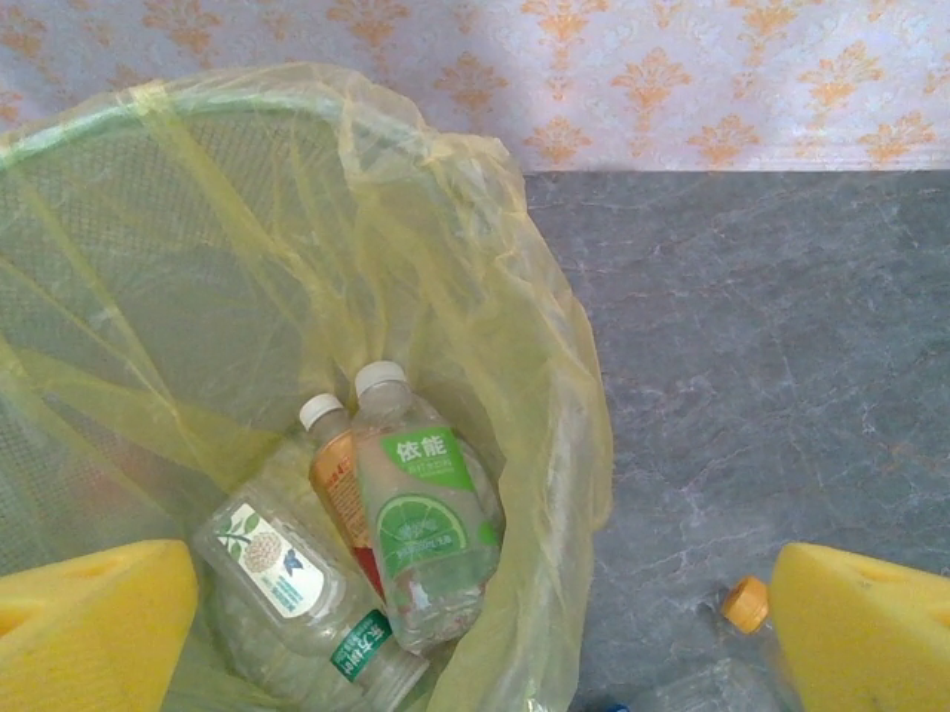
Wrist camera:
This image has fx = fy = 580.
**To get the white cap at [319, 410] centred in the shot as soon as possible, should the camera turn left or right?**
Left.

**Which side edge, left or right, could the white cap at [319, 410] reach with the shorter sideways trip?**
Left.

